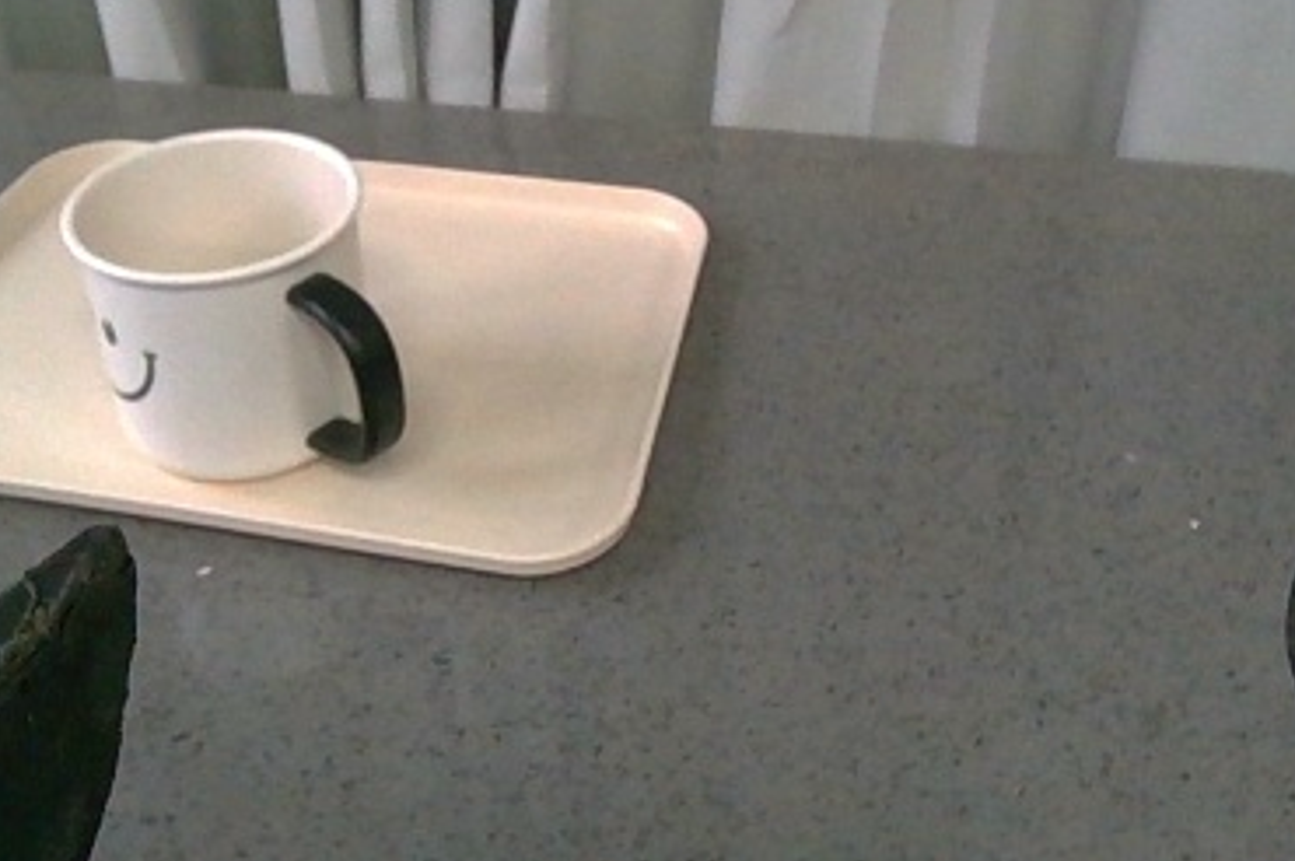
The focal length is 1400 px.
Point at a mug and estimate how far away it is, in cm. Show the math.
Location: (215, 243)
Edges: (193, 134), (267, 473)
Span in the image = √((267 − 193)² + (473 − 134)²) = 347 px
True span ≈ 12.2 cm
Distance = focal length × true span ÷ span in the image = 1400 × 12.2 ÷ 347 = 49.2 cm
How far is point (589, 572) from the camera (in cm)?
43.2
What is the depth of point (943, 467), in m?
0.47
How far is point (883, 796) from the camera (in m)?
0.36
